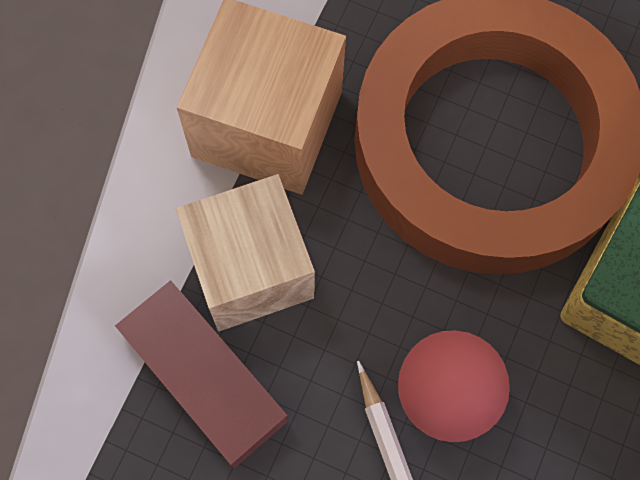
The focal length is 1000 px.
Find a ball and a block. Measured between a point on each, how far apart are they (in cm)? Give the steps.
Ball: at (453, 386), depth ≈ 34.3 cm
Block: at (202, 373), depth ≈ 36.5 cm
Offset across the image ≈ 8.8 cm
Depth offset = 36.5 − 34.3 = 2.2 cm
Straight-line distance = √(offset across the image² + depth offset²) = √(8.8² + 2.2²) = 9.1 cm
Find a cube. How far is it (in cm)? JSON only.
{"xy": [262, 94], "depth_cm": 36.4}
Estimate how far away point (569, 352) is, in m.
0.387
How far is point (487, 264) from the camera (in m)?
0.383
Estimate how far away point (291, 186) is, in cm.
39.9
